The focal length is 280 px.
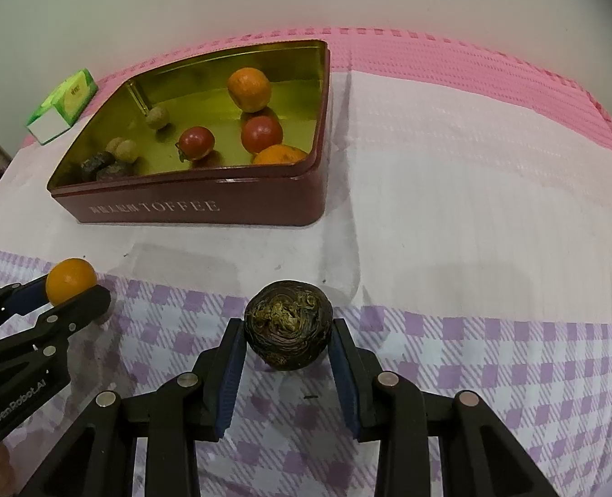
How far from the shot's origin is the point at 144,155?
229 mm

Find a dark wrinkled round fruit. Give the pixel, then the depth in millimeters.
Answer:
(287, 331), 106 millimeters

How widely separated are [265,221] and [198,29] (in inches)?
16.22

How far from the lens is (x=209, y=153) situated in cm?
21.5

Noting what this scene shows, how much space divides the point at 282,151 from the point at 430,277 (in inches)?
4.41

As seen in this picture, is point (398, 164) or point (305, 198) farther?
point (398, 164)

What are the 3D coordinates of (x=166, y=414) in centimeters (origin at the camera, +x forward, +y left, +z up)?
(5.8, 3.6, -4.4)

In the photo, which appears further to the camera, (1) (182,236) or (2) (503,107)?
(2) (503,107)

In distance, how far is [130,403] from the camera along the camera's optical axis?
6.3cm

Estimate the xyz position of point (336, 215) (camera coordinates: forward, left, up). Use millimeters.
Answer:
(173, -19, 21)

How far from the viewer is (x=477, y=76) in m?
0.250

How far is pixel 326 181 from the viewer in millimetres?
181

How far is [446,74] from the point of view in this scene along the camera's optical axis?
253 mm

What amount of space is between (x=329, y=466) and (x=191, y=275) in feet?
0.449

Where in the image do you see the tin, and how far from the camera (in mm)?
[207, 208], 164 mm

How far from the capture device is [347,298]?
14.5 cm

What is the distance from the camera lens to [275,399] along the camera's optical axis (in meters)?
0.127

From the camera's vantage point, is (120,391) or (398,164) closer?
(120,391)

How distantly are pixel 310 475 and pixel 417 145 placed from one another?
230 mm
